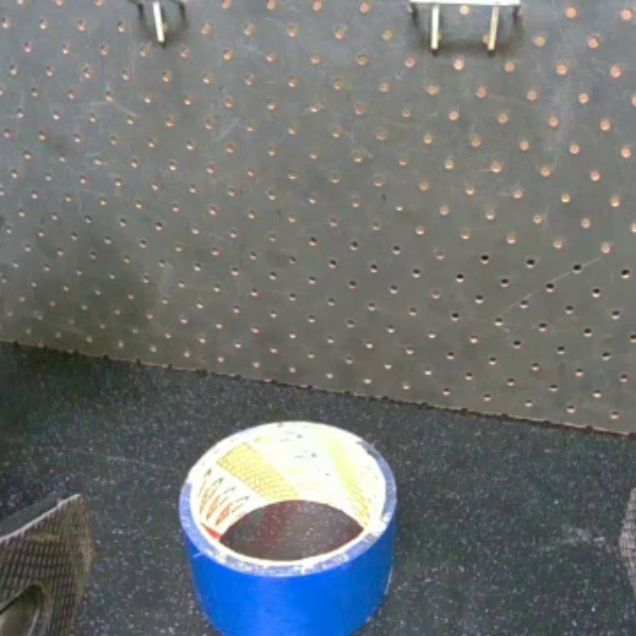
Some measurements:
the tape seen at (292,529) distance to camera: 29.2 centimeters
side offset from the fingertips to the tape seen at (292,529): Left by 3.6 centimeters
Own-frame vertical TCP shift toward the tape seen at (292,529): Down
